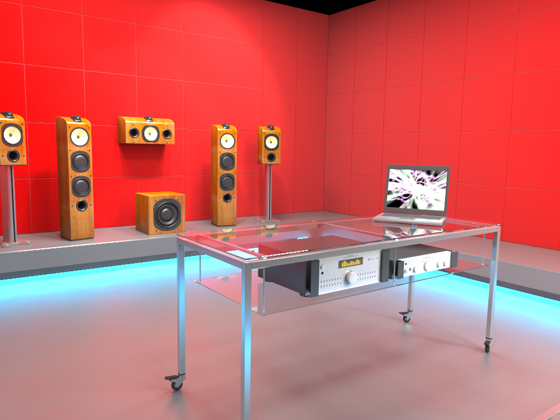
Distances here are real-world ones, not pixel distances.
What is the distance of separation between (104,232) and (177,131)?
4.32ft

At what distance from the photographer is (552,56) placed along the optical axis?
4.01 meters

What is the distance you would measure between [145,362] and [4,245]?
209 centimetres

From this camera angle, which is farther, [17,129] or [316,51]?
[316,51]

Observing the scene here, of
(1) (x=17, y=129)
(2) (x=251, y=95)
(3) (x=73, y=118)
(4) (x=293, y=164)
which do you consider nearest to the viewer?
(1) (x=17, y=129)

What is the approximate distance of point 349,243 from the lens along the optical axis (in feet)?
6.21

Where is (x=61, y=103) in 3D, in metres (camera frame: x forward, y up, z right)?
(4.45, 0.98, -2.00)

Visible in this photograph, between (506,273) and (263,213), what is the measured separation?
118 inches

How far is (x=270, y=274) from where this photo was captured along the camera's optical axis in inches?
80.3

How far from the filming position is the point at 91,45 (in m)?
4.54

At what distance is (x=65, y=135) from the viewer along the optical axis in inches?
157

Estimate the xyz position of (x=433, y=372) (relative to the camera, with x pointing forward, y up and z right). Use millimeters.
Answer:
(2327, -781, 736)

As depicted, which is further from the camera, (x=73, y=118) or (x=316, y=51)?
(x=316, y=51)

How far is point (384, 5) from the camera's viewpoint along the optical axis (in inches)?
213

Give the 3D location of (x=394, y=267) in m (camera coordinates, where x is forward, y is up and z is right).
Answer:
(2.09, -0.25, 0.49)

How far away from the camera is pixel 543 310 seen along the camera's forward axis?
3.28 meters

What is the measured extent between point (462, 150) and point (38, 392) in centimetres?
410

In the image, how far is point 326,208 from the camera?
6412mm

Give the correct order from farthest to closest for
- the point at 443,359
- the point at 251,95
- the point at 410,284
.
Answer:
1. the point at 251,95
2. the point at 410,284
3. the point at 443,359

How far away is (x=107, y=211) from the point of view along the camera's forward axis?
480 cm

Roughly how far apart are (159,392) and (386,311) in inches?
65.2

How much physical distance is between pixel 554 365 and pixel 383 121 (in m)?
3.58
